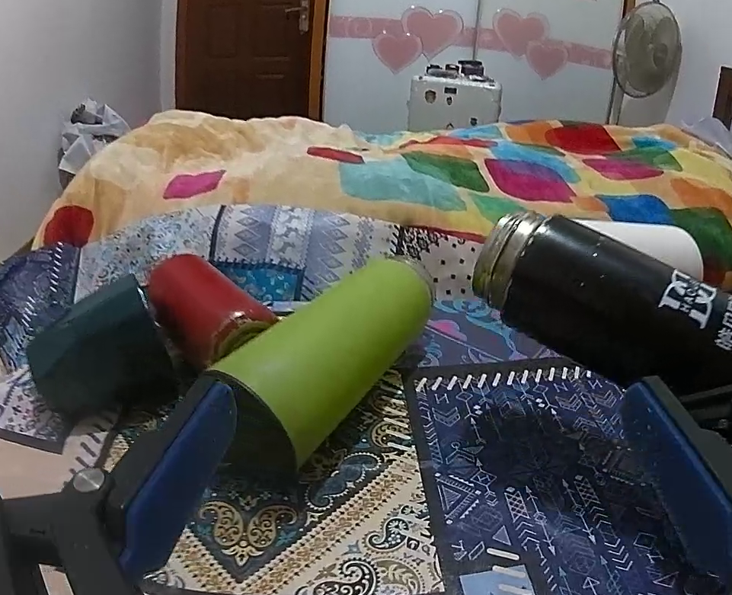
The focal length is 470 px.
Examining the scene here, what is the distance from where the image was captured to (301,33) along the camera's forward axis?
2.35 meters

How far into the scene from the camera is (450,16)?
1.83 metres

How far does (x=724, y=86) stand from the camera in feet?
3.97

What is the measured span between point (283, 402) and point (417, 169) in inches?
22.58

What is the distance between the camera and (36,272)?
0.56 m

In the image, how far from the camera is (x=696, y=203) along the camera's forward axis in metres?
0.75

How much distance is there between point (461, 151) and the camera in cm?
83.3

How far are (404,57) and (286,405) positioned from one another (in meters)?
2.08

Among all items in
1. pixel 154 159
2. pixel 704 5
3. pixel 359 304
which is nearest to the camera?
pixel 359 304

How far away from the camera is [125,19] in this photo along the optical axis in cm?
181.8

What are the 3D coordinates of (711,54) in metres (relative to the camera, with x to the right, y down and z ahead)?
(1.339, -0.936, 1.277)

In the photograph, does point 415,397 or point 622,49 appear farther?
point 622,49

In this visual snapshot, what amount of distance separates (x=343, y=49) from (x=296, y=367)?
2.05 metres

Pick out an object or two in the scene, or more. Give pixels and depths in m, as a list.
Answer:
- colourful quilt [506, 167]: 0.812 m
- patterned blanket [506, 557]: 0.181 m
- red cup [202, 308]: 0.272 m
- black bottle [621, 300]: 0.178 m
- green bottle [324, 366]: 0.231 m
- dark teal cup [99, 347]: 0.235 m

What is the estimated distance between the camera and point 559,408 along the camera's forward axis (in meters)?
0.27

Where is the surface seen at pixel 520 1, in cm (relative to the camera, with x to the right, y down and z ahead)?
(68.7, -137.2, 177.1)

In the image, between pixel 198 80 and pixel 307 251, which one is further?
pixel 198 80

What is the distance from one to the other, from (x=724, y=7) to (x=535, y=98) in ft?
3.41
